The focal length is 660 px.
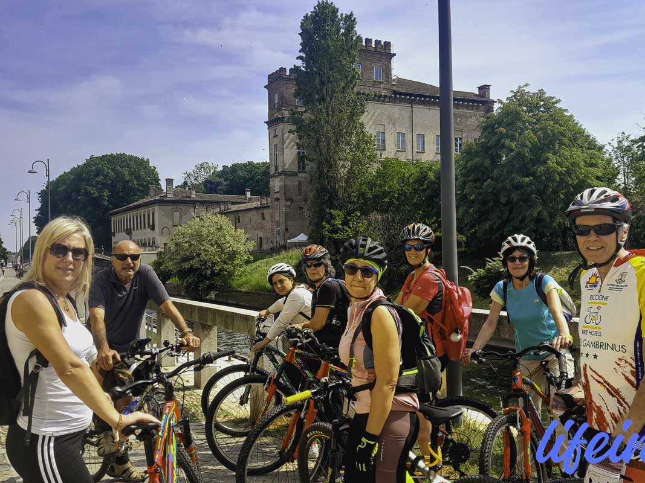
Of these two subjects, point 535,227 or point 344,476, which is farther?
point 535,227

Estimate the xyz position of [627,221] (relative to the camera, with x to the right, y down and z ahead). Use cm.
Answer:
(138, -9, 294)

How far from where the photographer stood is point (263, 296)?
4508cm

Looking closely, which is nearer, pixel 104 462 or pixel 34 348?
pixel 34 348

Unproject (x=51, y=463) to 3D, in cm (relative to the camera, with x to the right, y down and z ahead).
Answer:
(-112, 92, 276)

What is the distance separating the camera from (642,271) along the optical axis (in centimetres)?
265

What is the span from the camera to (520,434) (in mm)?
3989

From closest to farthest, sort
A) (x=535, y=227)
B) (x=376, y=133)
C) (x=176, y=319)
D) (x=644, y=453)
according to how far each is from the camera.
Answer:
(x=644, y=453) < (x=176, y=319) < (x=535, y=227) < (x=376, y=133)

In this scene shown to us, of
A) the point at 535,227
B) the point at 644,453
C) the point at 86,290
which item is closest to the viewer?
the point at 644,453

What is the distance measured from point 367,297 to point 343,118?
55989 millimetres

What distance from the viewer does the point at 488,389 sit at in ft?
43.3

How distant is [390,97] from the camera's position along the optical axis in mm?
72243

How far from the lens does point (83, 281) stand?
322cm

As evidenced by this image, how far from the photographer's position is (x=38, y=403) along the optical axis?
2.76 m

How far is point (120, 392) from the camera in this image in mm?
3826

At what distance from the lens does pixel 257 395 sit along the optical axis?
19.5 ft

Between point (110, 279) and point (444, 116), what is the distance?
3.53 m

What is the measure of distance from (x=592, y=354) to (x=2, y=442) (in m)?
5.82

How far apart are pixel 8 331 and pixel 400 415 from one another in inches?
73.9

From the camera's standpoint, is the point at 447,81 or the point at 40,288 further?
the point at 447,81

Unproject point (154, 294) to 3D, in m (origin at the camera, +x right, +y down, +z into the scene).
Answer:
(-1.52, 0.48, 6.01)

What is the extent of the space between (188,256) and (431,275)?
153 ft

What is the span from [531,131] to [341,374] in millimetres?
40079
